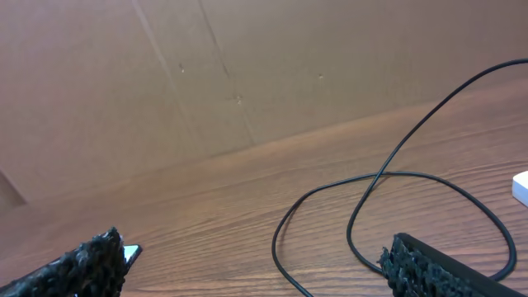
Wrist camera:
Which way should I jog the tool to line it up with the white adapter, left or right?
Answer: right
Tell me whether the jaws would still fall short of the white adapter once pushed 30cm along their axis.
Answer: no
